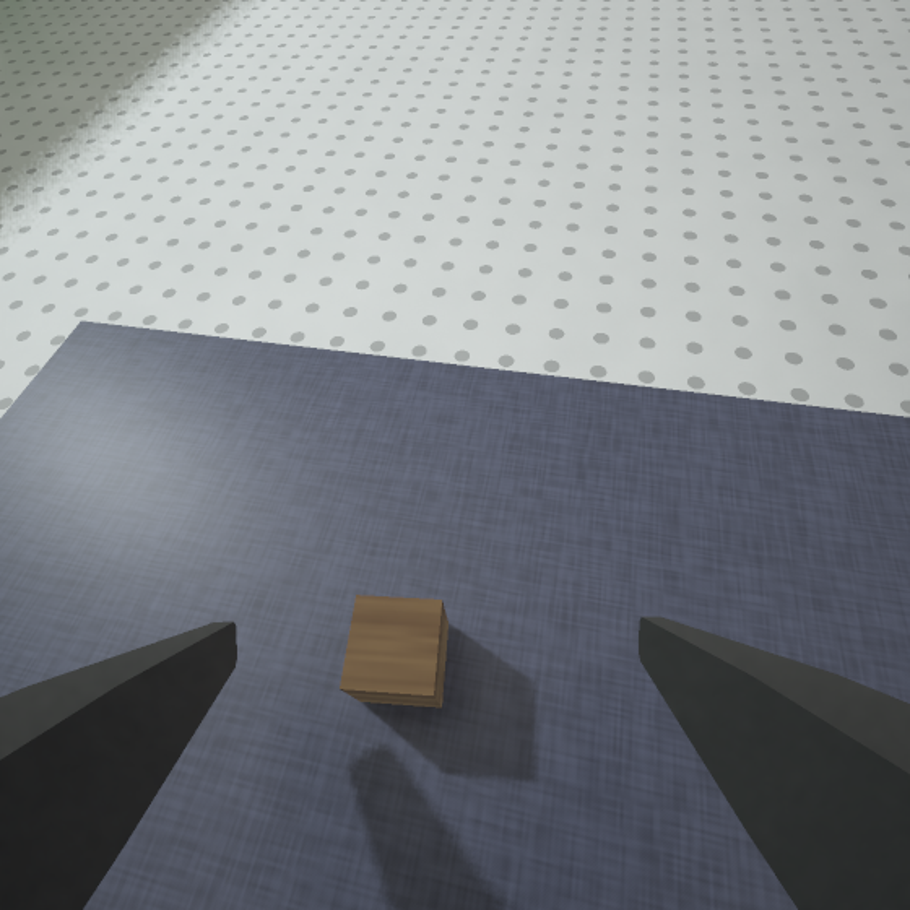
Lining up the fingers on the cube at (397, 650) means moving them 1.0 cm to the left and 0.3 cm down.
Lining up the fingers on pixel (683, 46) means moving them 16.0 cm to the right and 29.9 cm up.
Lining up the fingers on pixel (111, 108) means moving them 21.8 cm to the left and 26.1 cm up.
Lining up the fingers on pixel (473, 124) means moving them 2.0 cm to the right and 22.6 cm up.
